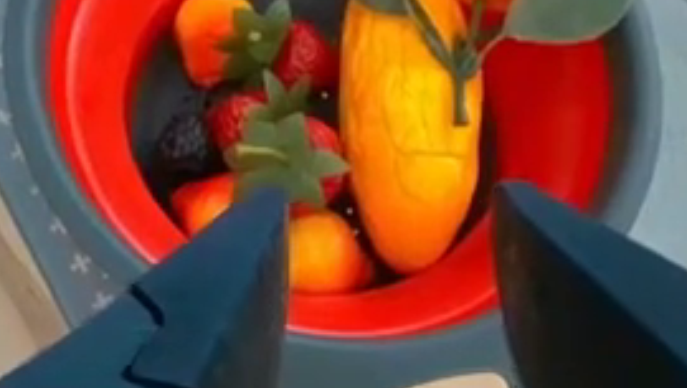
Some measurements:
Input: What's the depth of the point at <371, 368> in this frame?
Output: I'd say 212 millimetres.
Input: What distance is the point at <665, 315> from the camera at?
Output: 72 millimetres, roughly.
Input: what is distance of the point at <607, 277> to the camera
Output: The depth is 79 millimetres.
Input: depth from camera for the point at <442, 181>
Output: Maybe 265 millimetres.
